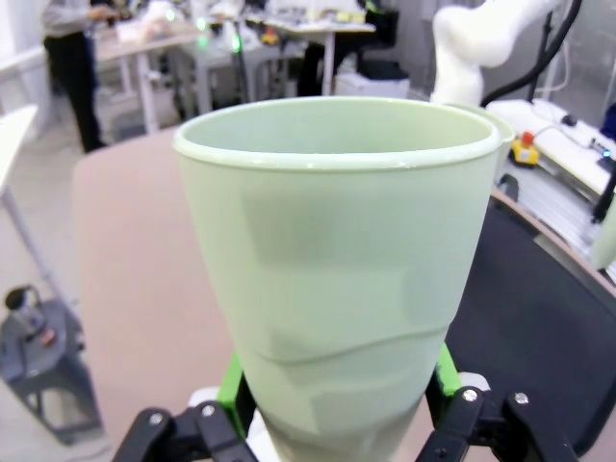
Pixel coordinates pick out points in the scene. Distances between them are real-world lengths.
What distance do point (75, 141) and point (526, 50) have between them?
379.4 cm

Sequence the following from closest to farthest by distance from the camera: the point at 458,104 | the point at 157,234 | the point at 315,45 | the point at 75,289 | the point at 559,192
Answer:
the point at 157,234 < the point at 458,104 < the point at 559,192 < the point at 75,289 < the point at 315,45

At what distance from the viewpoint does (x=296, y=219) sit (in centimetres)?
6.0

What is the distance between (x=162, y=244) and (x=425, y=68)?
11.571 ft

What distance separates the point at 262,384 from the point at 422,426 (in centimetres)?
20.9

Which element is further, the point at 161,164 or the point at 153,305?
the point at 161,164

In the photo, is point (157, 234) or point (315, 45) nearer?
point (157, 234)

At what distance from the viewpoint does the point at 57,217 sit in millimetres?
1765

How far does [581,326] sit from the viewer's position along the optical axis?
12.20 inches

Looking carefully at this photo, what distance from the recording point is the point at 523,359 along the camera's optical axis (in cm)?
28.6

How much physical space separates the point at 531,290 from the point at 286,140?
369mm

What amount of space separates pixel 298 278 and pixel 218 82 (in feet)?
8.541

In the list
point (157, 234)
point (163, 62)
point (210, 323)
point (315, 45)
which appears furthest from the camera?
point (163, 62)

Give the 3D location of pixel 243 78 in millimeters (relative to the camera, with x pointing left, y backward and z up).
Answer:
(348, -1801, 881)

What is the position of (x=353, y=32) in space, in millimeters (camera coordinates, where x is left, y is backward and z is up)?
(-347, -2288, 1515)

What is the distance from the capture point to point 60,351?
0.736 metres

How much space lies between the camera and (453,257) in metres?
0.072

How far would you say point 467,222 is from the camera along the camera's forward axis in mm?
68

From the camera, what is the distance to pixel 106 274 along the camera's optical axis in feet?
1.134

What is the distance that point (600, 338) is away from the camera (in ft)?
0.969

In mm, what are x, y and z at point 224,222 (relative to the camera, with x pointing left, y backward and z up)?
(16, -68, 3)

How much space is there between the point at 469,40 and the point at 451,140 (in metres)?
0.635

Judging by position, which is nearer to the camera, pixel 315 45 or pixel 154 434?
pixel 154 434
